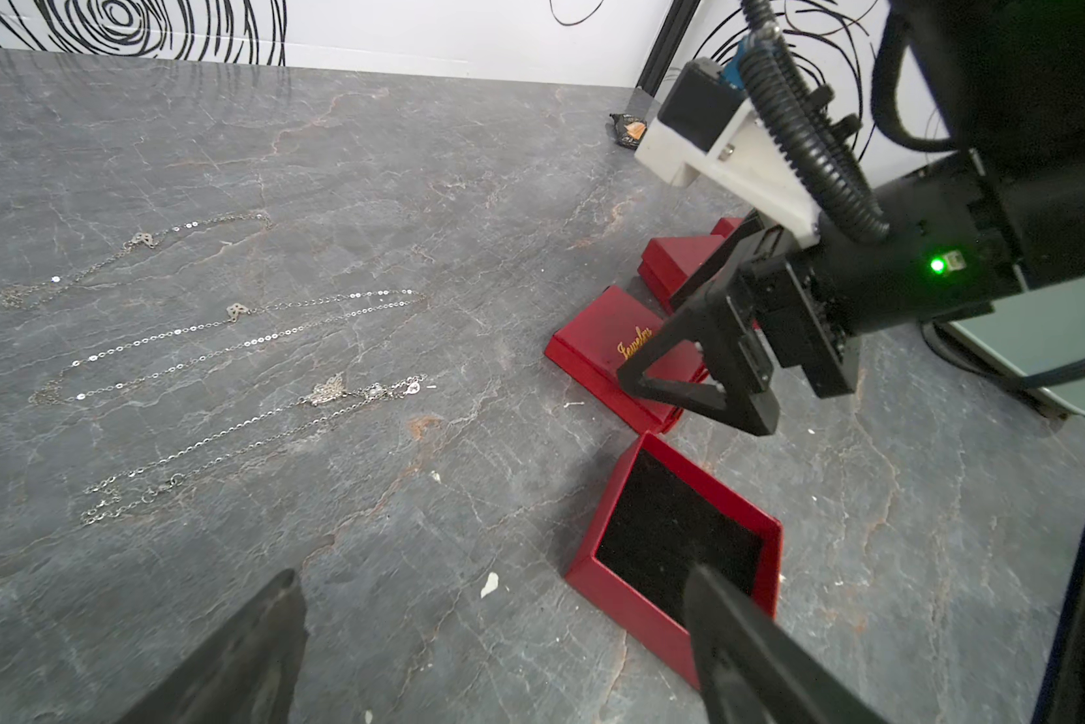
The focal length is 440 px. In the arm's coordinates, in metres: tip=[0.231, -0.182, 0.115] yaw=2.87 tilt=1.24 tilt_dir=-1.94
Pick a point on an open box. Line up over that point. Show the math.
Open box: at (629, 619)
Where the gripper would land: (413, 673)
Error right in the picture: about 0.092 m
Error up in the picture: about 0.019 m
Picture right, in the arm's axes = (cos(yaw), sin(yaw)) = (cos(2.87), sin(2.87)) = (-0.963, 0.268)
Picture up, in the arm's axes = (-sin(yaw), cos(yaw)) = (-0.268, -0.963)
Move = error right * picture right + error up * picture up = 0.092 * (-0.963, 0.268) + 0.019 * (-0.268, -0.963) = (-0.094, 0.006) m
Goal = tip + move = (0.231, -0.182) + (-0.094, 0.006) = (0.137, -0.176) m
Distance to move = sqrt((-0.094)^2 + 0.006^2) = 0.094 m
Lined up to begin with (within 0.02 m)? 0.094 >= 0.02, so no
